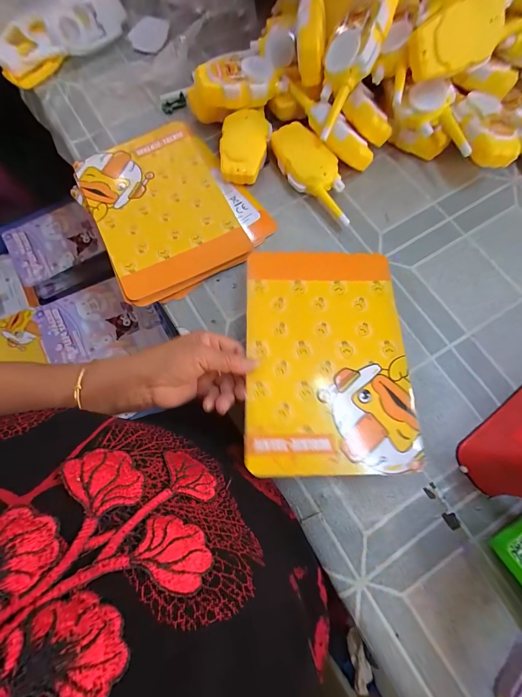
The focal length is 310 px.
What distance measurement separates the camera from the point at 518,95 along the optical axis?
1.374 ft

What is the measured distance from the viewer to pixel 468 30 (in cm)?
33.8

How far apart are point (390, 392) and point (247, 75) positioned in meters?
0.44

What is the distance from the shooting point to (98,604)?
0.454 ft

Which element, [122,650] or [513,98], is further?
[513,98]

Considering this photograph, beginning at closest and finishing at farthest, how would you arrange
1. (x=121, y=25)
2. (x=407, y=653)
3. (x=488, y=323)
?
(x=407, y=653) → (x=488, y=323) → (x=121, y=25)

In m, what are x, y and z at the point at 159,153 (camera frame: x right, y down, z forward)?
(-0.147, -0.283, 0.444)

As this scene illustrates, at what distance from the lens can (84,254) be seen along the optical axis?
0.75 meters

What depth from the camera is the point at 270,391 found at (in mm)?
310

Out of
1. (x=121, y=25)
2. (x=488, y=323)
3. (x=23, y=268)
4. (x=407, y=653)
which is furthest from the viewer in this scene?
(x=23, y=268)

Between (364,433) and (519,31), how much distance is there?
1.689 ft

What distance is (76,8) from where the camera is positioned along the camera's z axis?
0.50 m

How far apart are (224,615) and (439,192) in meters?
0.52

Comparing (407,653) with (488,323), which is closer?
(407,653)

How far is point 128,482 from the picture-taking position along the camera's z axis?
7.67 inches

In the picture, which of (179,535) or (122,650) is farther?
(179,535)

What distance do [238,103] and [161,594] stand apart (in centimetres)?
52.9

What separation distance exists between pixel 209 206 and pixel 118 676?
43.5 cm

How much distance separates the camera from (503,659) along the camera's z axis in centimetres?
28.2

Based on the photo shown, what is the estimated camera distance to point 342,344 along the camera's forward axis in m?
0.33

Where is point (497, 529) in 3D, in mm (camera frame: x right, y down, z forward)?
(240, 183, 311)

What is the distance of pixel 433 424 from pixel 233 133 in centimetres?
45.2

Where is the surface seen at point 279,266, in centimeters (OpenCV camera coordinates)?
(2.2, -9.7, 36.1)
